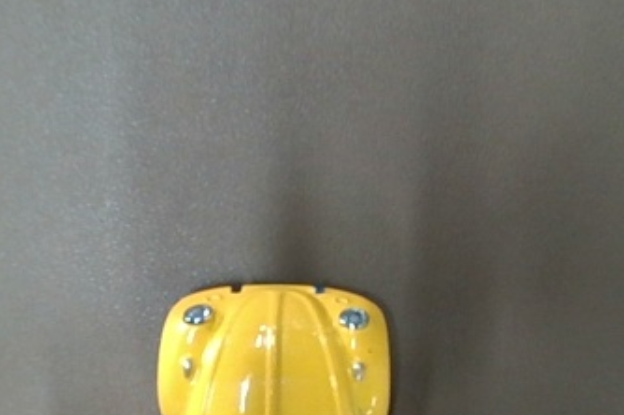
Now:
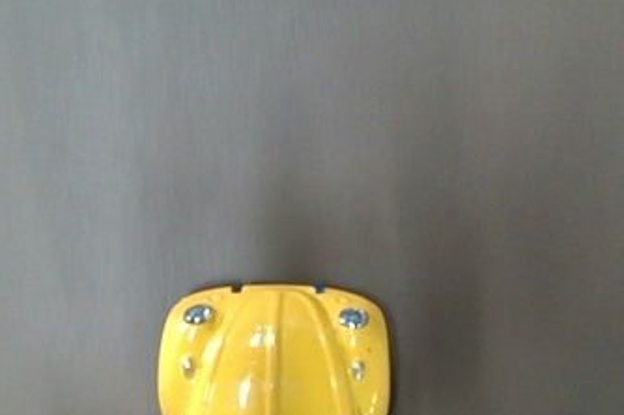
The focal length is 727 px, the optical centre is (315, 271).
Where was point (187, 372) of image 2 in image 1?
moved
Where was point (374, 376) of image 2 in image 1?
moved
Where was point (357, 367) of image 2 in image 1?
moved
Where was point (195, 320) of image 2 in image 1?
moved
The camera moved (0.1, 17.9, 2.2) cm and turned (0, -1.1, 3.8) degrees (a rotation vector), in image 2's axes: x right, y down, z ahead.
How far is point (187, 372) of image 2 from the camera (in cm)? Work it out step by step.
Same point in image 1: it moved, so can't triangulate
Estimated depth ≈ 14.7 cm
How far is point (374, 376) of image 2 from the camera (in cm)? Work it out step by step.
Same point in image 1: it moved, so can't triangulate
Estimated depth ≈ 15.0 cm
